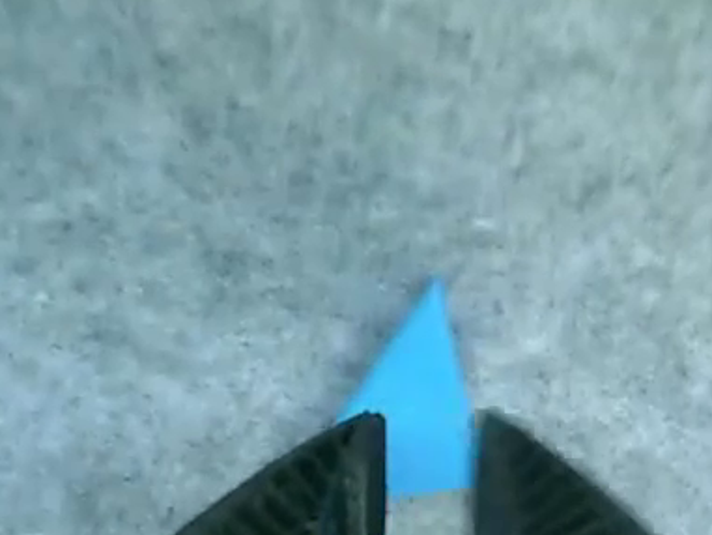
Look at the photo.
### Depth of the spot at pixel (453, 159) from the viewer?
5.5 inches.

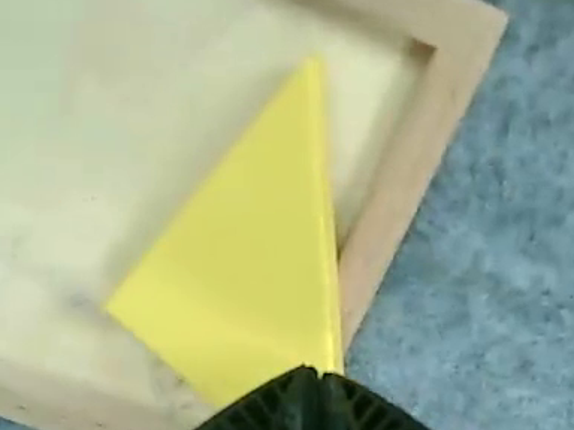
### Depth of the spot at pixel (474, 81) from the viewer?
4.8 inches.

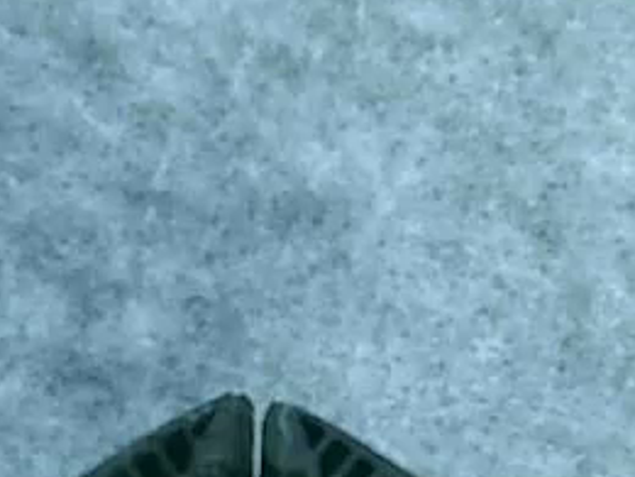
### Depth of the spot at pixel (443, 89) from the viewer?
5.5 inches.

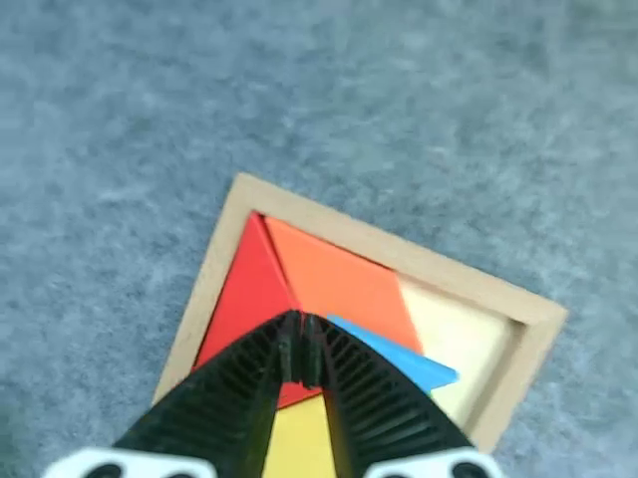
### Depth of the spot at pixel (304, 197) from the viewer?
6.0 inches.

